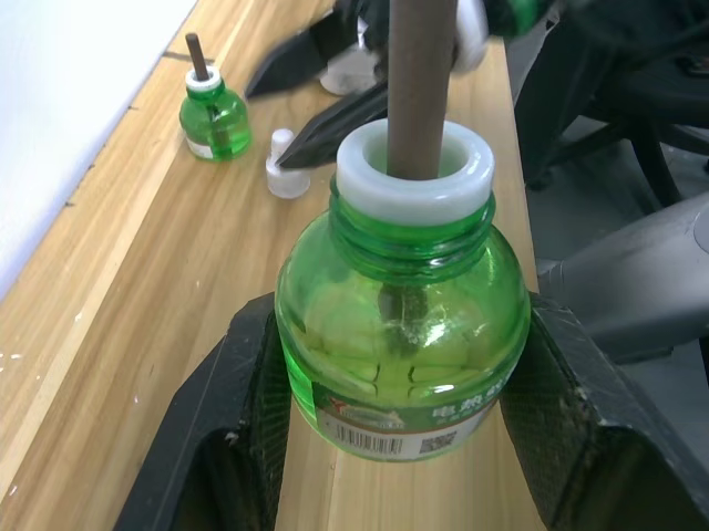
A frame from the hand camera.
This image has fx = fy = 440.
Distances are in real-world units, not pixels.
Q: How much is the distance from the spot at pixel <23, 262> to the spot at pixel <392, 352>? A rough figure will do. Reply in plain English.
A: 27 cm
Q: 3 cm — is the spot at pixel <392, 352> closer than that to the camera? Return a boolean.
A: false
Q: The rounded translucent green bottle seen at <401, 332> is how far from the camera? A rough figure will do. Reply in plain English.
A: Its depth is about 6 cm.
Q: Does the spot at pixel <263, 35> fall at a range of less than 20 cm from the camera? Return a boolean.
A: false
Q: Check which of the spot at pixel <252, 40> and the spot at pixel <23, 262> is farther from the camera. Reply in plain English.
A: The spot at pixel <252, 40> sits farther back.
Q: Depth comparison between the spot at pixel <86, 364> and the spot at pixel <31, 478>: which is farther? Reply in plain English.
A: Farther: the spot at pixel <86, 364>
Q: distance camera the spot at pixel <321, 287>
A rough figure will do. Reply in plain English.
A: About 7 cm.
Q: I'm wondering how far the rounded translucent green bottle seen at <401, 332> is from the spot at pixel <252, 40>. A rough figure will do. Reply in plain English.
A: approx 39 cm
